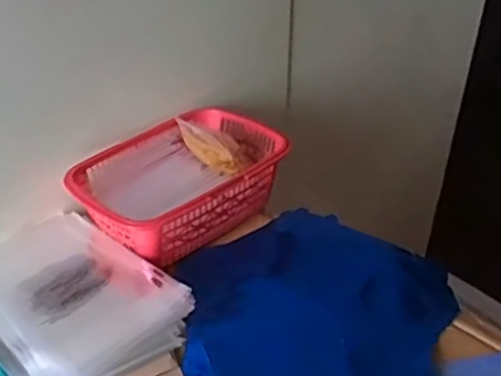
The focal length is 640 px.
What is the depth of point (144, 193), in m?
0.62
